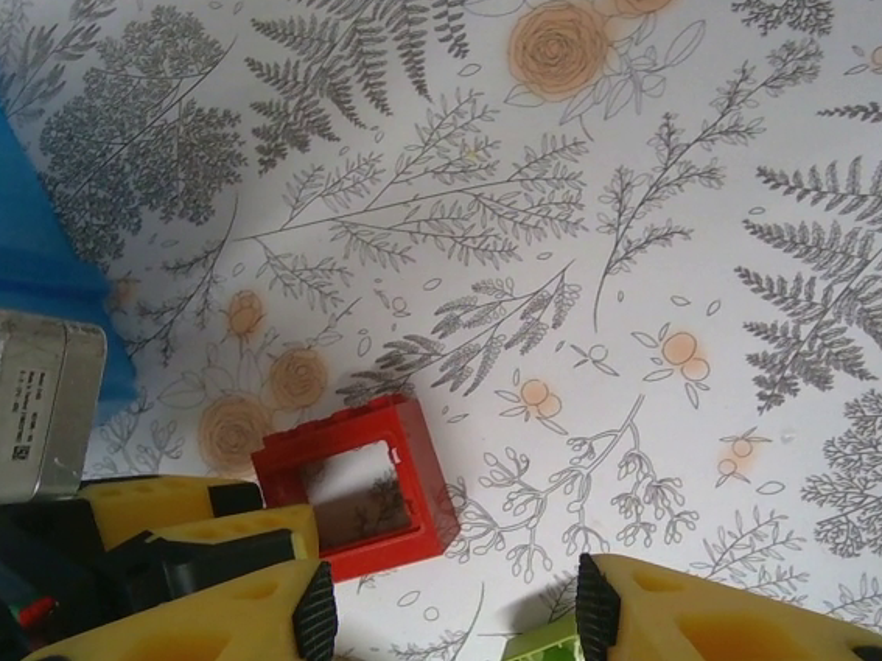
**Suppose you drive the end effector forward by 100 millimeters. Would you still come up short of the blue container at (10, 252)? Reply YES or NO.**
YES

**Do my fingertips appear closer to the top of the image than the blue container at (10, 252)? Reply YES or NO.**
NO

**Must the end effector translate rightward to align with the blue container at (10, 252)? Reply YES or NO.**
NO

